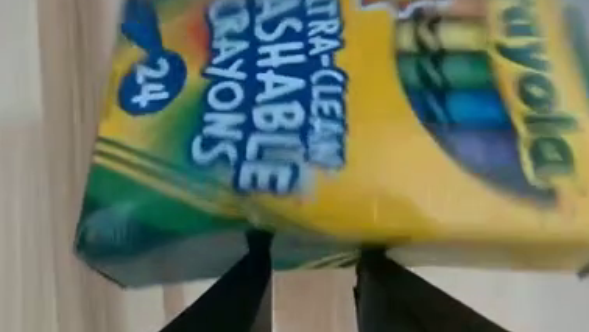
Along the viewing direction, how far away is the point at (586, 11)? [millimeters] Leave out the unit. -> 217
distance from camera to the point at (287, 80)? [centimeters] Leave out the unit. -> 8.7
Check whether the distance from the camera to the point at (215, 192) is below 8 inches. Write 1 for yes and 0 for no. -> 1
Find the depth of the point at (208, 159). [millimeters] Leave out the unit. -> 81
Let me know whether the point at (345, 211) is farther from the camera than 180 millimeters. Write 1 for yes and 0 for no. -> 0
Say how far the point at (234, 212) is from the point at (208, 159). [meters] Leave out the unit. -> 0.010
